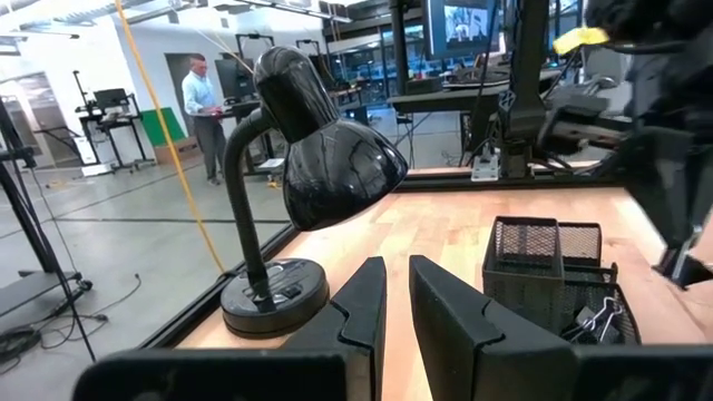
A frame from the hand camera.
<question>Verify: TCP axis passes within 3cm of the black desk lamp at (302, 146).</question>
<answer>no</answer>
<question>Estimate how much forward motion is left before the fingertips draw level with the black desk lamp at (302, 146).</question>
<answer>22.7cm</answer>
